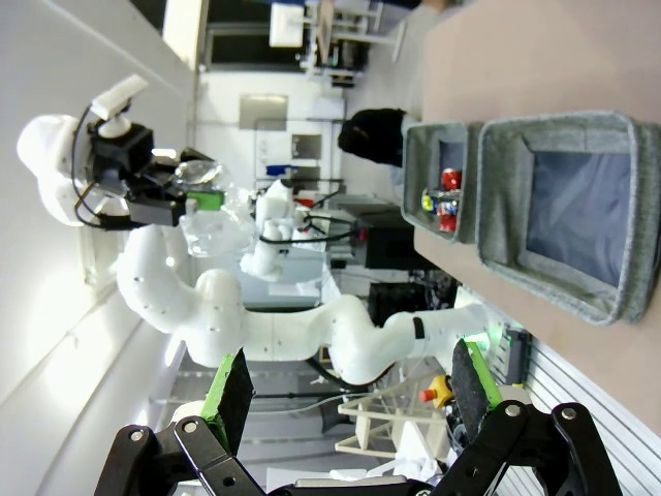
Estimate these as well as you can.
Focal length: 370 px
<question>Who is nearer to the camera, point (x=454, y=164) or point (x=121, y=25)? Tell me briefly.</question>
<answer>Point (x=454, y=164) is the nearer one.</answer>
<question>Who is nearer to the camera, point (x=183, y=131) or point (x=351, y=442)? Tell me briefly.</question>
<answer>Point (x=351, y=442) is the nearer one.</answer>
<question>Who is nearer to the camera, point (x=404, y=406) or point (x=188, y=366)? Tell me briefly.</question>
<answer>Point (x=404, y=406) is the nearer one.</answer>
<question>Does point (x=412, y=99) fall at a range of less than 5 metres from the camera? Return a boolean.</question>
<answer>true</answer>
